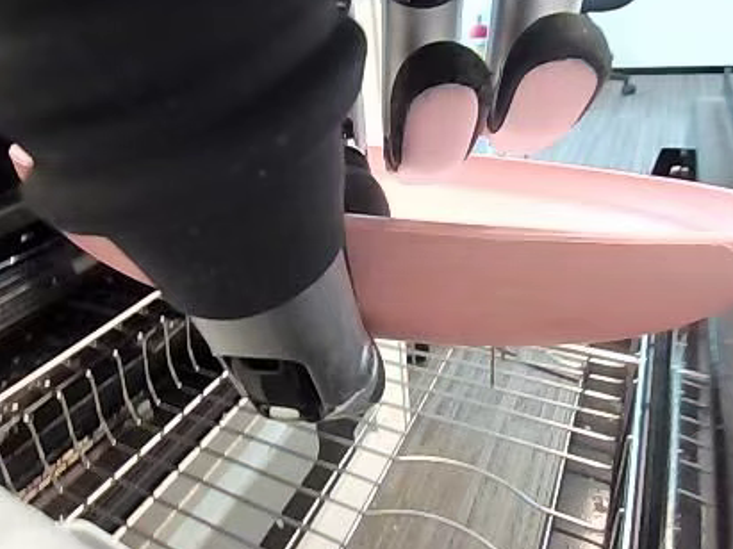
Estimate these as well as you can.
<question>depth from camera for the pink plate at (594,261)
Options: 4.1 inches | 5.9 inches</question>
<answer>4.1 inches</answer>
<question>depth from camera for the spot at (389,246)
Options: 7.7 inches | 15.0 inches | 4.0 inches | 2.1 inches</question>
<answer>4.0 inches</answer>
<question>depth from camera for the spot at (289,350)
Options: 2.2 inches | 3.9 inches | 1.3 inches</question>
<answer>3.9 inches</answer>
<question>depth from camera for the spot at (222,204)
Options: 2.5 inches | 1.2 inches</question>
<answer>2.5 inches</answer>
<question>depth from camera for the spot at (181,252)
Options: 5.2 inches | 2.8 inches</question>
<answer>2.8 inches</answer>
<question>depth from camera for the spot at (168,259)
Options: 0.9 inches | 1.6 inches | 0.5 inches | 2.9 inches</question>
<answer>2.9 inches</answer>
